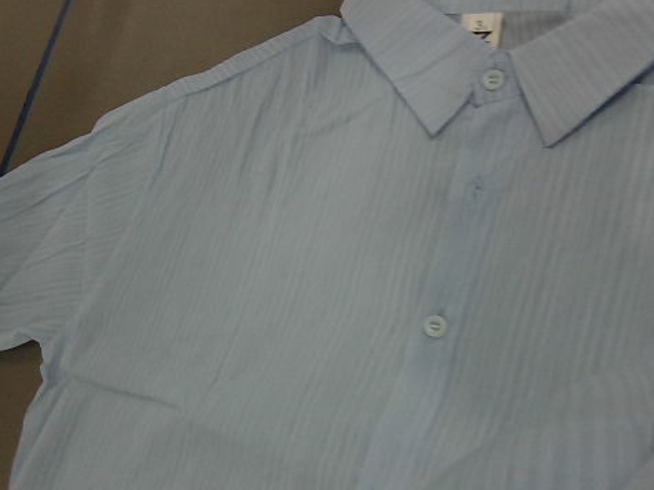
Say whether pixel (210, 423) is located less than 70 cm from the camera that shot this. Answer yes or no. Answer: yes
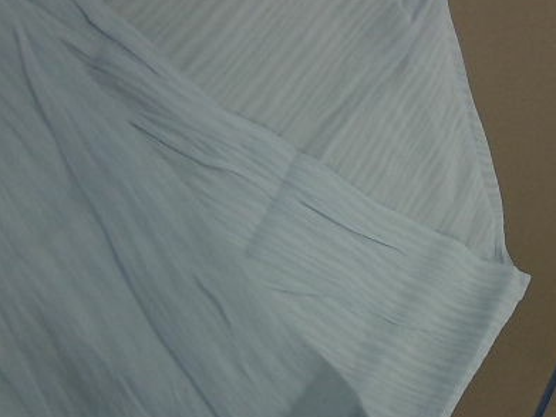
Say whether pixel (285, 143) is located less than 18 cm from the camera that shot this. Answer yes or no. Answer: no
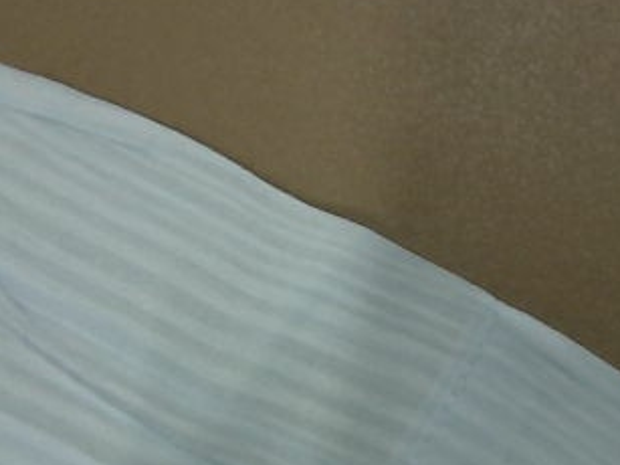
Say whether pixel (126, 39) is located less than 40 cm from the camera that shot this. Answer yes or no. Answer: yes
